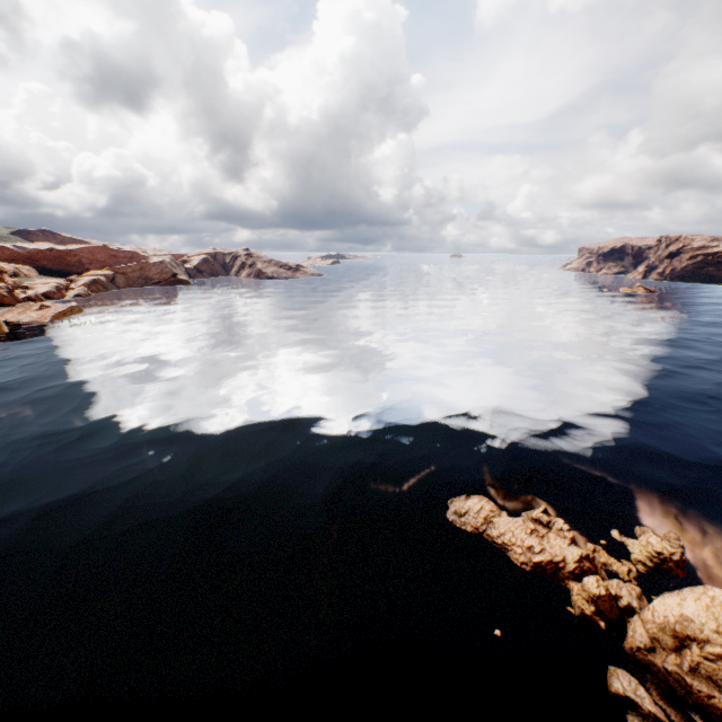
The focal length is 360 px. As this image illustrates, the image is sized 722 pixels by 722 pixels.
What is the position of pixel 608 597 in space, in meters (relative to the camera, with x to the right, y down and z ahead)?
(8.38, 8.00, 12.22)

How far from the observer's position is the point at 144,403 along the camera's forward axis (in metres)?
29.3

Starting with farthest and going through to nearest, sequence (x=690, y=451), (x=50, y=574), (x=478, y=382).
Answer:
(x=478, y=382) → (x=690, y=451) → (x=50, y=574)

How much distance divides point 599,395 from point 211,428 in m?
31.5

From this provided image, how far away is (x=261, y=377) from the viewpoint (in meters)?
35.0

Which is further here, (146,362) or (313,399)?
(146,362)

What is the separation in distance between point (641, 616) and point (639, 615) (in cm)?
22

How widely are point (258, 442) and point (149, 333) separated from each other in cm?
3839

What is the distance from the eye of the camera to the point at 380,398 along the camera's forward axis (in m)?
30.2

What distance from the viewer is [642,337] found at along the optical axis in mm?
49875

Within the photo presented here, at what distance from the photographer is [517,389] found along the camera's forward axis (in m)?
32.1

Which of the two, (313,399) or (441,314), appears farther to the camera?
(441,314)

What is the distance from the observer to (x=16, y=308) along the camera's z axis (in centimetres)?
6400

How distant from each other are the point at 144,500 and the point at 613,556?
21648 mm

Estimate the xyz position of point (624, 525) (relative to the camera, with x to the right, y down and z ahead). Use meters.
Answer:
(12.18, 7.59, 16.69)

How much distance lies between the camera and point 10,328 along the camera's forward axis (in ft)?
180

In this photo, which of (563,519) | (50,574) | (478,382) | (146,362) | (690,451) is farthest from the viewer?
(146,362)

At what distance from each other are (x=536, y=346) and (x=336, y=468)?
35.0 meters

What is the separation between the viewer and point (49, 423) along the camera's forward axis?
26.0 m

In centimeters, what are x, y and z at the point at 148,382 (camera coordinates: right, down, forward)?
(-1973, 204, 3350)

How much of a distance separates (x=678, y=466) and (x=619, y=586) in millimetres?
12513

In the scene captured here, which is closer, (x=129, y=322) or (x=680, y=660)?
(x=680, y=660)

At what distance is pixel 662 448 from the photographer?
900 inches
